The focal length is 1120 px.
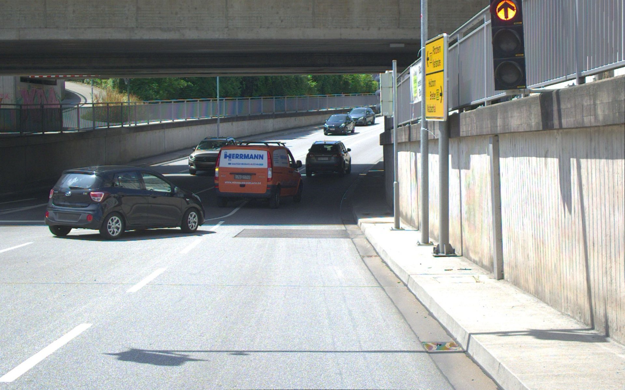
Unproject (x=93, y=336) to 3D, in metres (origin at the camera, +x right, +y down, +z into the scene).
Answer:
(-1.95, 1.31, 10.03)

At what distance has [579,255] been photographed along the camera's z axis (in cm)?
1016

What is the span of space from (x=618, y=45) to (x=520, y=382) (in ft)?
10.1

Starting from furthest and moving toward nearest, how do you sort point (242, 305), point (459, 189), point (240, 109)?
point (240, 109), point (459, 189), point (242, 305)

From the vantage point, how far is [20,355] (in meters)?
9.05

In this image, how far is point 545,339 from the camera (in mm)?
9195

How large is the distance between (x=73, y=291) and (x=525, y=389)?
783 cm

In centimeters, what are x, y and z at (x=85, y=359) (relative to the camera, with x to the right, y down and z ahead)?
(-180, 134, 892)

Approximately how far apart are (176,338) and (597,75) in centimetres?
443

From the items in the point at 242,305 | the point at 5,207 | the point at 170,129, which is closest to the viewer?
the point at 242,305

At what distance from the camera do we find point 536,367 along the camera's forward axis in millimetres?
7933

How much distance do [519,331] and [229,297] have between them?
458 cm

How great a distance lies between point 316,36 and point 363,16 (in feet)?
4.95

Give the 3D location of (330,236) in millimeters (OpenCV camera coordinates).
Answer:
(428, 962, 23712)

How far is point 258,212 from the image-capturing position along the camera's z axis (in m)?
31.3

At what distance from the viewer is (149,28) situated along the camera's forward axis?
1227 inches

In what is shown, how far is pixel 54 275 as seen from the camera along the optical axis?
1567 cm

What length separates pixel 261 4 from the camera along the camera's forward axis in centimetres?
3161

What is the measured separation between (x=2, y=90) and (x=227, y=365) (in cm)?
4698

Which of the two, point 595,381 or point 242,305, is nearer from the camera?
point 595,381

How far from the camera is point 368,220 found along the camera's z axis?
2708 centimetres

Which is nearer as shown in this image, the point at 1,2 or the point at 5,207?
the point at 1,2

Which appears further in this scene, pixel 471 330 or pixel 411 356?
pixel 471 330
